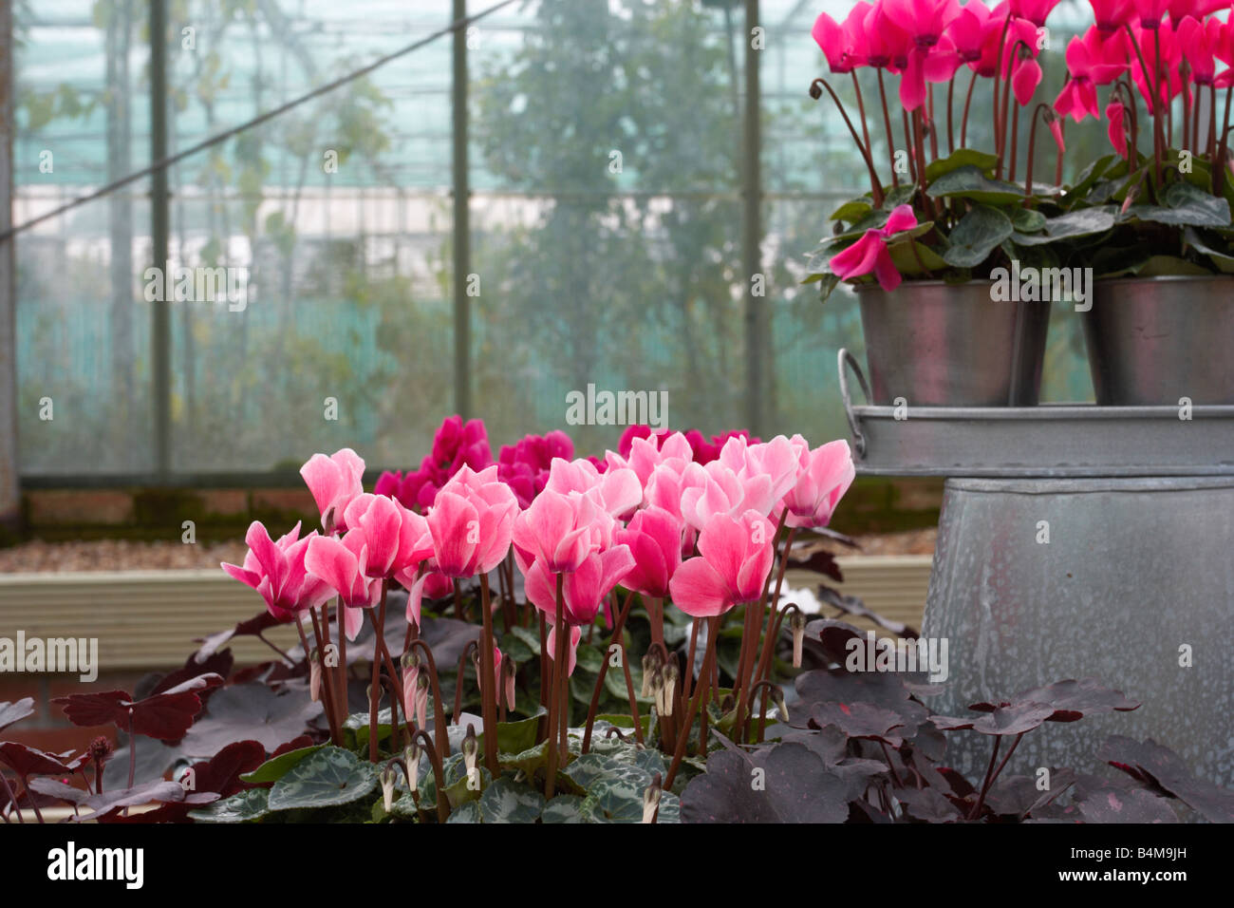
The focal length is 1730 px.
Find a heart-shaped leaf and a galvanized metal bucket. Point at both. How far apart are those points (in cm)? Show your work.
Heart-shaped leaf: at (251, 718), depth ≈ 114.8 cm
Galvanized metal bucket: at (953, 345), depth ≈ 125.7 cm
Gap in the image plane ≈ 55.0 cm
Depth gap = 125.7 - 114.8 = 10.9 cm
Distance = sqrt(gap in the image plane^2 + depth gap^2) = sqrt(55.0^2 + 10.9^2) = 56.1 cm
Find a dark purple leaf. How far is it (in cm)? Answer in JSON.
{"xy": [1069, 699], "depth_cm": 98.1}
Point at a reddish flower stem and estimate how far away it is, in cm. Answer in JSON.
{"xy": [488, 680], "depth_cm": 90.0}
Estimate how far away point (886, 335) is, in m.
1.296
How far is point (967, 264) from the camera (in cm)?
121.4
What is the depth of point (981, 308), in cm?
124.8
